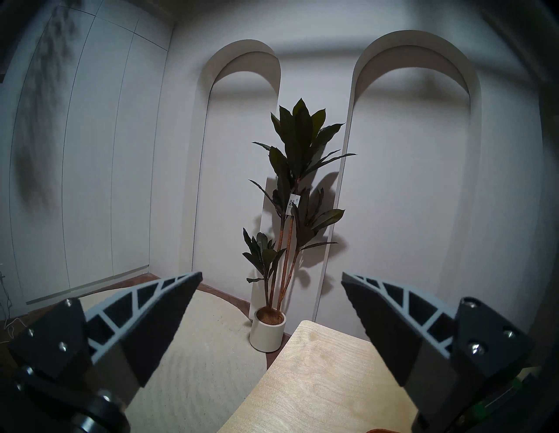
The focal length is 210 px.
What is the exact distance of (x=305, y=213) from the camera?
127.3 centimetres

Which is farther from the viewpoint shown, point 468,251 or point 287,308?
point 287,308

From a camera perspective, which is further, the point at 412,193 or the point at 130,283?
the point at 130,283

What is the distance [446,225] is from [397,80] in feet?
3.324

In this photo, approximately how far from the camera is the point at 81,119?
3.900 feet

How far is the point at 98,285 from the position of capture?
1.548 meters

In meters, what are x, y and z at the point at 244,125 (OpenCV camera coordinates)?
(-0.253, -0.741, 1.713)

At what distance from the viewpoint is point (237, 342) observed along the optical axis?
1.305 metres

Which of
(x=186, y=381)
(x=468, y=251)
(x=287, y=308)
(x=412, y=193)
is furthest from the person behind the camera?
(x=287, y=308)

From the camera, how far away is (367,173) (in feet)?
4.633

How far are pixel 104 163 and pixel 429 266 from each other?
2407 mm

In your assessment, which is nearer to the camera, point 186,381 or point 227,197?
point 186,381

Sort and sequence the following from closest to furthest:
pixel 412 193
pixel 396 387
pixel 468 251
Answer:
pixel 396 387
pixel 468 251
pixel 412 193

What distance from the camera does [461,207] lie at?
1163 mm

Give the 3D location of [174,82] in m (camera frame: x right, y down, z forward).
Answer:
(-0.889, -1.163, 1.701)

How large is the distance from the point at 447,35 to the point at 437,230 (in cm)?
125.8

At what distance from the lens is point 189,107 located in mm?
1676

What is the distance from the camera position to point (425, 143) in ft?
4.093

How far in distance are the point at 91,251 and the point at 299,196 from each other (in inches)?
64.47

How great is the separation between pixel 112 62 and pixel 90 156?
28.58 inches

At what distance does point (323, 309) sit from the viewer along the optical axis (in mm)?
1595

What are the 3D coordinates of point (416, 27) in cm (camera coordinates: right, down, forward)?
(88.9, -118.6, 102.8)

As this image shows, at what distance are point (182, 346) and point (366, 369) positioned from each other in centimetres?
119.0
